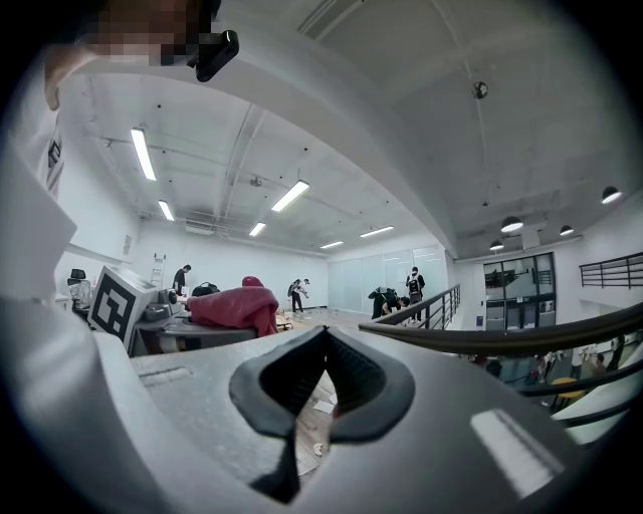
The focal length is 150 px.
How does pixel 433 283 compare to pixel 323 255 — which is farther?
pixel 323 255

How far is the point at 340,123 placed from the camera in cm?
76.4

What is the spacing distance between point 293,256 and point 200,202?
422.5cm

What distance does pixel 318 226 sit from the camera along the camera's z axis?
6290mm

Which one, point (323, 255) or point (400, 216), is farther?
point (323, 255)

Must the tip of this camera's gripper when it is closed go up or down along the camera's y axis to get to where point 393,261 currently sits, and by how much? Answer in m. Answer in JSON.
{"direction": "down", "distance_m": 0.281}

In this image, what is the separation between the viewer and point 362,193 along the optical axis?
13.012ft

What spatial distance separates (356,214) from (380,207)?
898 mm

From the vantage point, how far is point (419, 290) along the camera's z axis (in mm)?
4001

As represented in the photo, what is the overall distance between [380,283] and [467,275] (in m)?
4.272

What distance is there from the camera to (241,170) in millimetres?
2361

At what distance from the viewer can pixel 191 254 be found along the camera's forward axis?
13.855 ft

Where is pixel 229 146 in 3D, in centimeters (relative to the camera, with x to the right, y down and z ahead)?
(-165.0, -179.4, 197.8)

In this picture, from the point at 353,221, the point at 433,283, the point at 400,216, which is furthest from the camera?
the point at 353,221

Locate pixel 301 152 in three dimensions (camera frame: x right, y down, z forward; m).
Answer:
(-0.487, -1.913, 2.558)

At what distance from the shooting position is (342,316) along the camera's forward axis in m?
5.298

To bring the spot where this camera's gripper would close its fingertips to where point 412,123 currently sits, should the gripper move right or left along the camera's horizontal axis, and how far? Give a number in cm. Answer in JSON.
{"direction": "right", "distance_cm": 134.1}

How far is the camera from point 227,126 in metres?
1.636

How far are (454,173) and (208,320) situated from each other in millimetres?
4463

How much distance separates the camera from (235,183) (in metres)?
2.915

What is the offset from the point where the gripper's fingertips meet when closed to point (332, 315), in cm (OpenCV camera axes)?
(18.1, 235.2, 536.3)

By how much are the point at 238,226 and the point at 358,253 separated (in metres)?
4.927

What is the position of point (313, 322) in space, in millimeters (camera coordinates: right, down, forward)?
(-419, 2194, 4438)

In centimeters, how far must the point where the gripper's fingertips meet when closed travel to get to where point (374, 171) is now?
137.2

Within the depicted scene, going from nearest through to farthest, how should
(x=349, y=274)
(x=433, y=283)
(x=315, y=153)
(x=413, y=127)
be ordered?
(x=413, y=127) < (x=315, y=153) < (x=433, y=283) < (x=349, y=274)

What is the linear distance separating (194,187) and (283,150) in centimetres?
255.1

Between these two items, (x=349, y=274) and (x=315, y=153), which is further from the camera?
(x=349, y=274)
